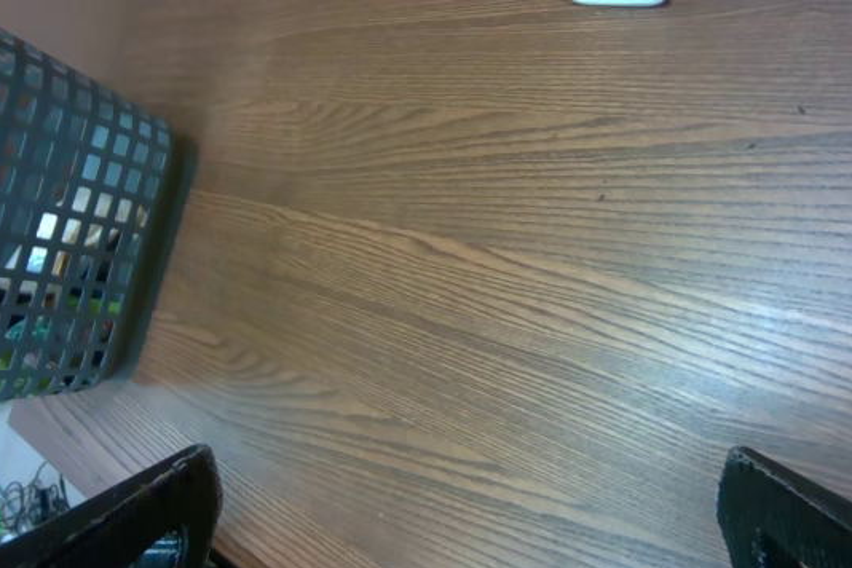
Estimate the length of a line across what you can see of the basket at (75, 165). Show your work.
Real size ≈ 35.4 cm
Opposite edges: (77, 72), (77, 390)
Apparent size = 390 - 72 = 318 px
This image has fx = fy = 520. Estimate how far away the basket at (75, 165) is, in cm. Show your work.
Distance = focal length × real size / apparent size = 520 × 35.4 / 318 = 57.9 cm
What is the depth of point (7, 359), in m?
0.526
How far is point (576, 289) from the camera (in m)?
0.394
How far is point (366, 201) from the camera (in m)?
0.515
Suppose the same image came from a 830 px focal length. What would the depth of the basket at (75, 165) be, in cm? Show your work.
Distance = focal length × real size / apparent size = 830 × 35.4 / 318 = 92.4 cm
